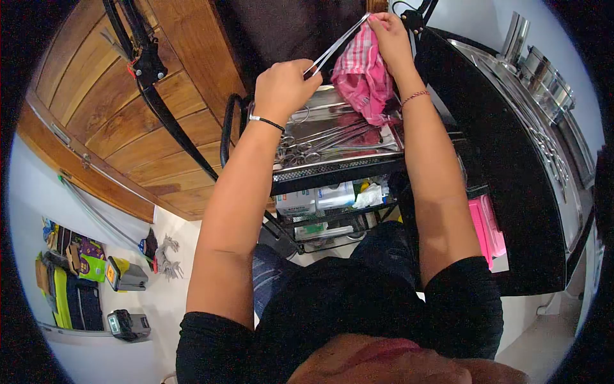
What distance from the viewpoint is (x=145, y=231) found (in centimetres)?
117.4

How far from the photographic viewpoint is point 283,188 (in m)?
0.32

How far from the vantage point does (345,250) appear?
1.03 m

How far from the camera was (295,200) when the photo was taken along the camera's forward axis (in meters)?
0.51

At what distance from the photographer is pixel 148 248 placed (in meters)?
1.08

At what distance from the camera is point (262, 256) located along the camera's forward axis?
59.7 cm

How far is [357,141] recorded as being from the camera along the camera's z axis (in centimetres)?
41.2
